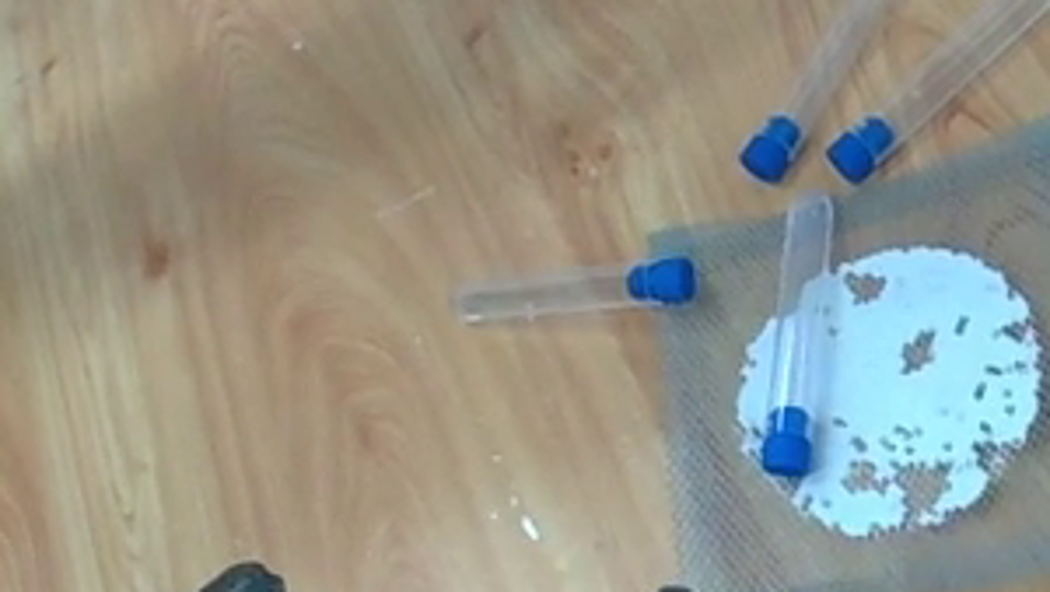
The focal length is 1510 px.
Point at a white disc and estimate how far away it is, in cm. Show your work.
Pixel: (939, 362)
Edges: (897, 531), (954, 250)
Size in the image = √((954 - 897)² + (531 - 250)²) = 287 px
True size ≈ 7.9 cm
Distance from the camera = focal length × true size / size in the image = 1510 × 7.9 / 287 = 41.6 cm
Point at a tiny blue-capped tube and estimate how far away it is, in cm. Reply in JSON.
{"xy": [610, 285], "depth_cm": 45.2}
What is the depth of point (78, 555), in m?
0.515
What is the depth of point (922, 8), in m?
0.446
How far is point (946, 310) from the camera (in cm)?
40.3
